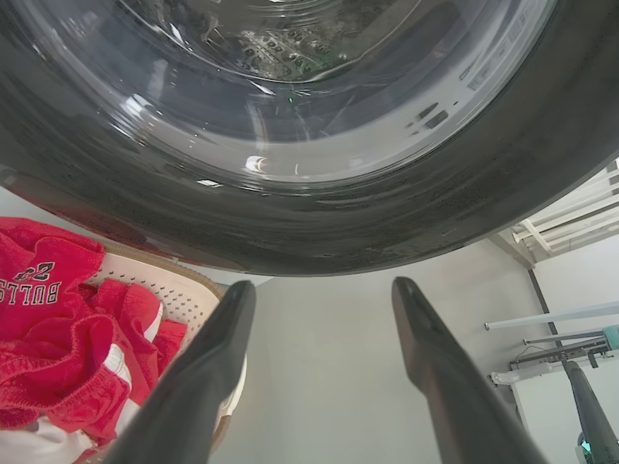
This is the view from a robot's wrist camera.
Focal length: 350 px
camera-to-spot at pixel (169, 292) distance = 49.0 centimeters
camera proximity the spot at pixel (262, 316) vs the spot at pixel (55, 328) = The spot at pixel (55, 328)
camera depth of the spot at pixel (56, 312) = 37.9 centimeters
